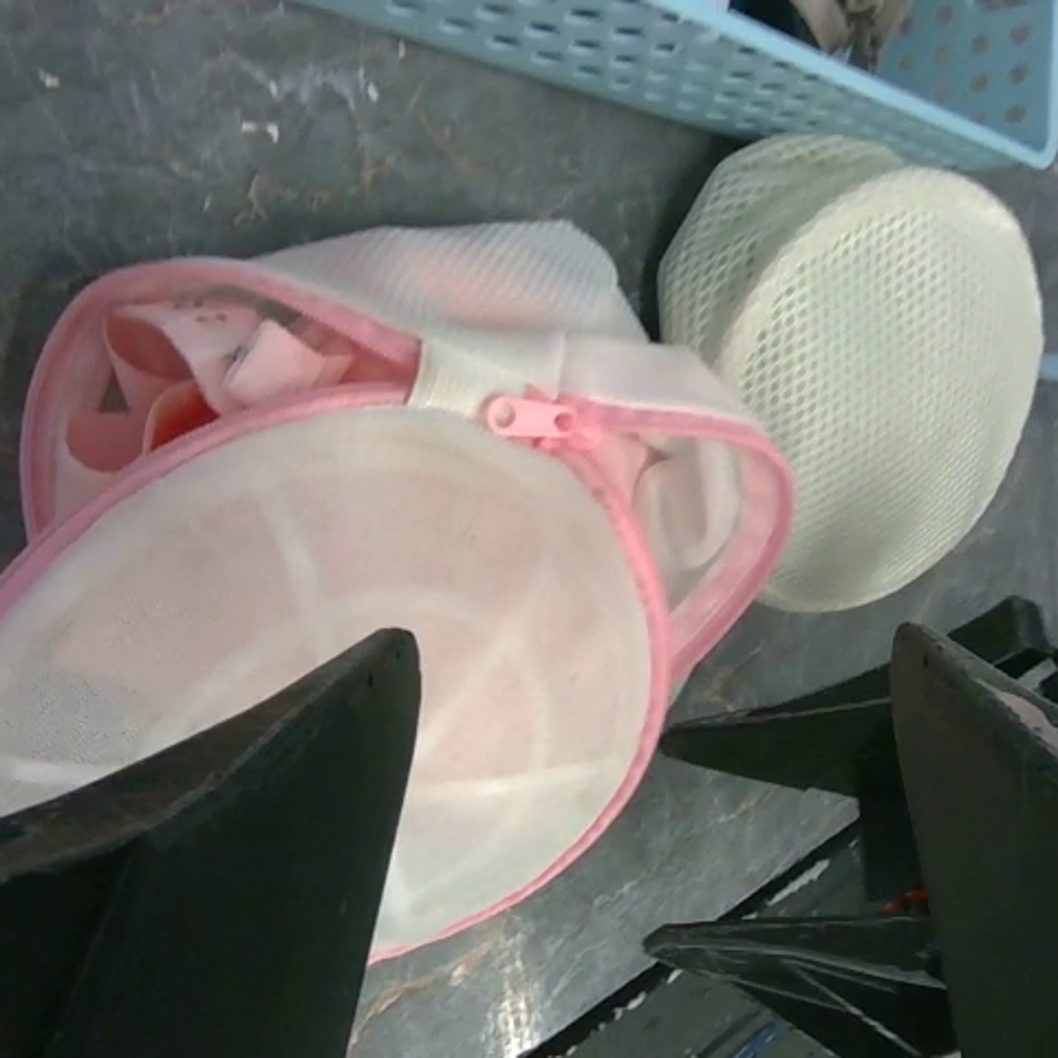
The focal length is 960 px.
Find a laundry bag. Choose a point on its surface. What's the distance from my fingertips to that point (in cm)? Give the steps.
Where the fingertips would meet: at (650, 651), depth: about 14.9 cm
Laundry bag: at (371, 430), depth: about 17.6 cm
Ahead = object depth - fingertip depth = 17.6 - 14.9 = 2.7 cm
Right of the fingertips: about -5.2 cm
Down from the fingertips: about -3.7 cm
Straight-line distance = sqrt(ahead^2 + right^2 + down^2) = sqrt(2.7^2 + (-5.2)^2 + (-3.7)^2) = 6.9 cm
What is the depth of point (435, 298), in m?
0.200
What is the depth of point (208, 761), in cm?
9.2
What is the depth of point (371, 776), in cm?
12.3
